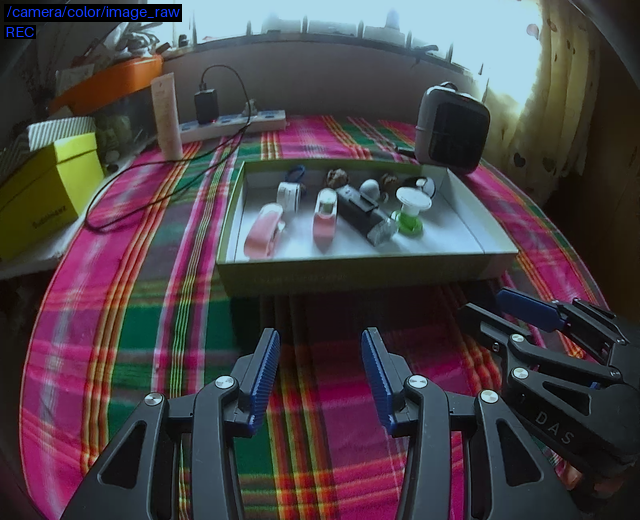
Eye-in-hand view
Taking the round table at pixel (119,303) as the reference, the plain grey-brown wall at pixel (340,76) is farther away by 0.318 meters.
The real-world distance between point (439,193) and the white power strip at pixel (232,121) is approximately 0.374 meters.
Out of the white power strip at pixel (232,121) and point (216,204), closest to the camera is point (216,204).
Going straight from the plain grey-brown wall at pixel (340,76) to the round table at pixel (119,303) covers 0.640 meters.
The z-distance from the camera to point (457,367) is 0.138 meters.
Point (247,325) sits 0.152 meters from the camera.
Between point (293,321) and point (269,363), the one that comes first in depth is point (269,363).
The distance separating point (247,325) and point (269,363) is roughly 0.064 meters.
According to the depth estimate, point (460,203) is 0.242 meters from the camera.
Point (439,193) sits 0.276 meters from the camera.
